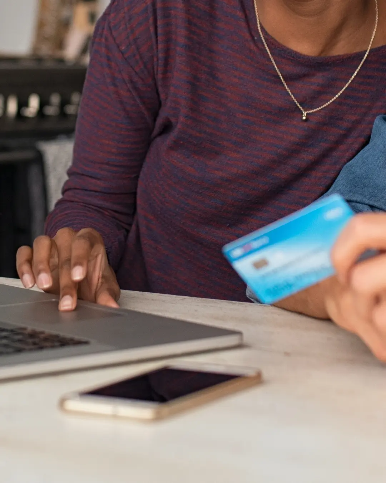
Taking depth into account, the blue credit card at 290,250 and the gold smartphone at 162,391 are 5 inches apart.
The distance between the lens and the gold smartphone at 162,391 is 29 inches.
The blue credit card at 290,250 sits 30 inches from the camera.
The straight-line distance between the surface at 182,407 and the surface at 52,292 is 14 inches.
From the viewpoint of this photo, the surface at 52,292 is 42 inches away.
